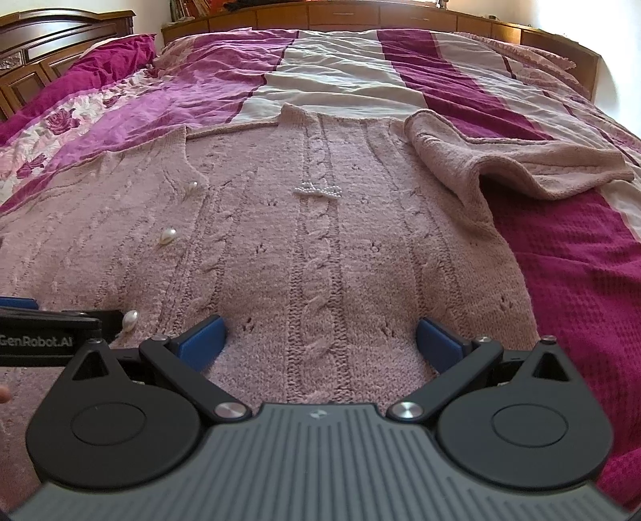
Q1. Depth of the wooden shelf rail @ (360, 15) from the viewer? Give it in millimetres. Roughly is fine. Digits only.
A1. 1702

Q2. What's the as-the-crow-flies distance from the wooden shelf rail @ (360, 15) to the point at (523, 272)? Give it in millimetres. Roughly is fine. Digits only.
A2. 2345

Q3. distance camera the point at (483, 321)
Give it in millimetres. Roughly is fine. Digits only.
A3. 134

